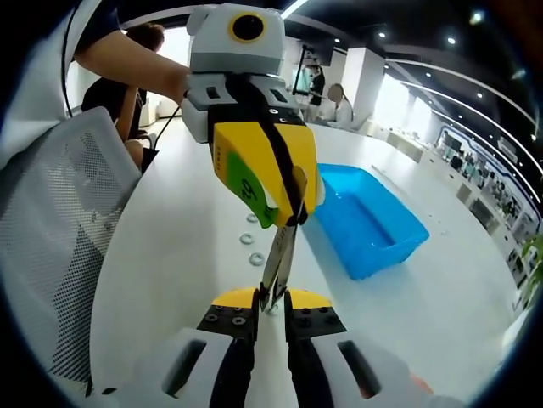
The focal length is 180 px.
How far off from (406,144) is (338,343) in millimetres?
3163

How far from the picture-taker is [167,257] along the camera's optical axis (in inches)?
6.06

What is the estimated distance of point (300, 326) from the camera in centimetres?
6.7

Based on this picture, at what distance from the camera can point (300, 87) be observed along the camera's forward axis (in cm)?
164.9

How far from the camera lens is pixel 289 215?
0.222 feet

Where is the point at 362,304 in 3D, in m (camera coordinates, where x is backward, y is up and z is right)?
(-0.145, -0.095, 0.089)

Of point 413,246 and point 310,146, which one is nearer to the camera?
point 310,146

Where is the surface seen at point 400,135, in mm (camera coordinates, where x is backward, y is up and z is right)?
(-2273, 1214, 2129)

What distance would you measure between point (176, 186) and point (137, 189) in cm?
6.9

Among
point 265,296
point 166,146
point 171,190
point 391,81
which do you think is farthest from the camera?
point 391,81

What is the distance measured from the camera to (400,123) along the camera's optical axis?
360.2 cm

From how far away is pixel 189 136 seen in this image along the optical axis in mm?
444

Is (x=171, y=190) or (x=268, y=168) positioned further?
(x=171, y=190)

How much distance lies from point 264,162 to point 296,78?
203.4 cm

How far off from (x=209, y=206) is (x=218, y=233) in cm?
4.8

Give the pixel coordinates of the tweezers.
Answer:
(279,246)

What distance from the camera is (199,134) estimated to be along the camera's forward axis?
0.290 ft

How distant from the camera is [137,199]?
0.689 feet
